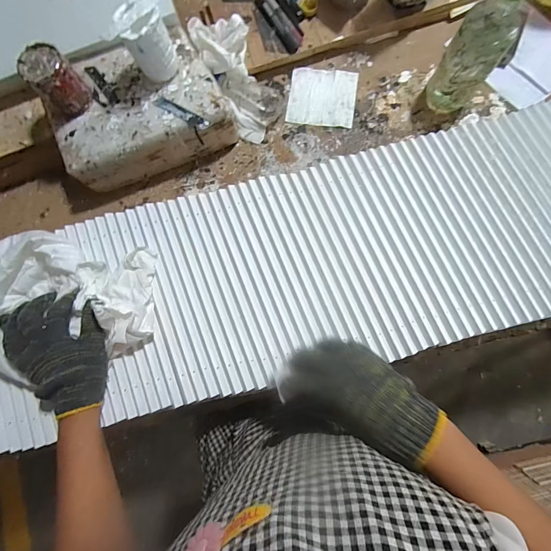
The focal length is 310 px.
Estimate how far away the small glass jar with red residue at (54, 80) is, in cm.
47.9
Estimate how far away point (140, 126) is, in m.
0.508
